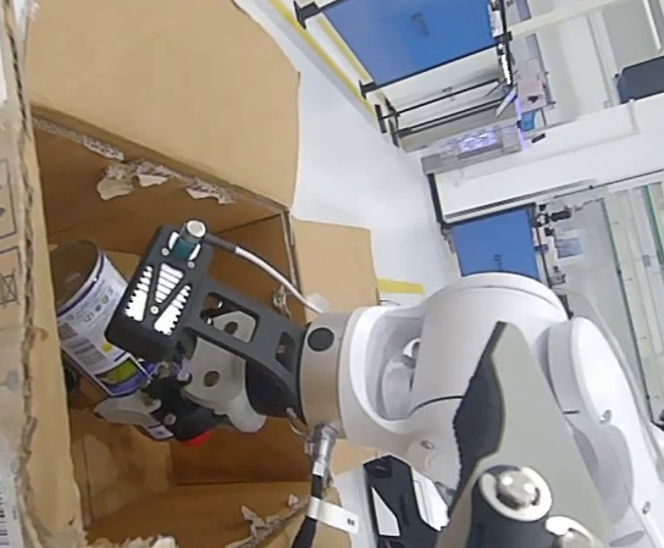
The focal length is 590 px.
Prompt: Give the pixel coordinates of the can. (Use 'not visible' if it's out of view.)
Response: (87, 313)

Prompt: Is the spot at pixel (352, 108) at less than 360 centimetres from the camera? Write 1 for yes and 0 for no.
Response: 0

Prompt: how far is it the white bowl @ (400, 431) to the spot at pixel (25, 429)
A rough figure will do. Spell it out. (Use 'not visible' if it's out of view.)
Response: not visible

